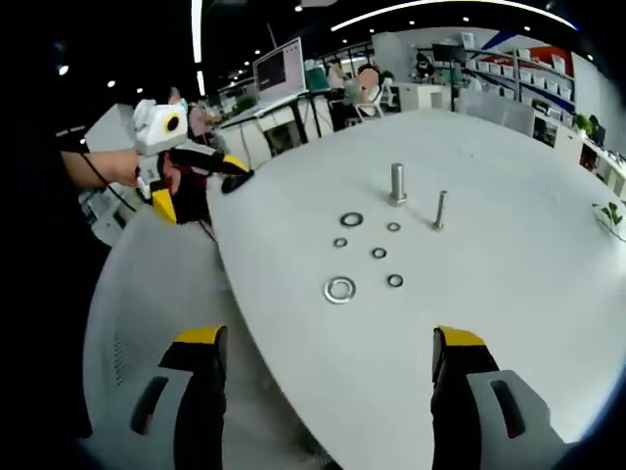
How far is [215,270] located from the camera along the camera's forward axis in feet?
0.99

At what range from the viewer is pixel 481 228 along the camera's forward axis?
23.0 centimetres

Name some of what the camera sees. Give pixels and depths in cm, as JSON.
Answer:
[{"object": "monitor", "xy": [279, 66], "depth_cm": 63.3}]

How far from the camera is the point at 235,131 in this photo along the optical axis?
1.89 meters

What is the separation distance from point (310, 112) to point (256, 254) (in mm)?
2145

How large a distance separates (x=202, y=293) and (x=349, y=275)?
20.9cm

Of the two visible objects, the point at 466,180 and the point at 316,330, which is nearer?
the point at 316,330

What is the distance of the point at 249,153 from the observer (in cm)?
208.7

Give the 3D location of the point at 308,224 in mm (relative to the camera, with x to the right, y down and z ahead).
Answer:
(-18, -23, 326)

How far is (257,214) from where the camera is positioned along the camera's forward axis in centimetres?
38.7

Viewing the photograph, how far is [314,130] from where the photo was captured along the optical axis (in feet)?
6.83

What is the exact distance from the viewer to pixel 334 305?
213mm

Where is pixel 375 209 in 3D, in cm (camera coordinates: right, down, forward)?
(8.6, -4.8, 31.5)

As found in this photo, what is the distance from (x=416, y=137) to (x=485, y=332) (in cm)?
56.5

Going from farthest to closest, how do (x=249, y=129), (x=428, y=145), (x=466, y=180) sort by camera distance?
(x=249, y=129), (x=428, y=145), (x=466, y=180)

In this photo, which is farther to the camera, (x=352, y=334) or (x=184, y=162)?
(x=184, y=162)

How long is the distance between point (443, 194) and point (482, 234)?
3.54 inches

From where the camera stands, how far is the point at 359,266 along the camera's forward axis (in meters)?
0.24
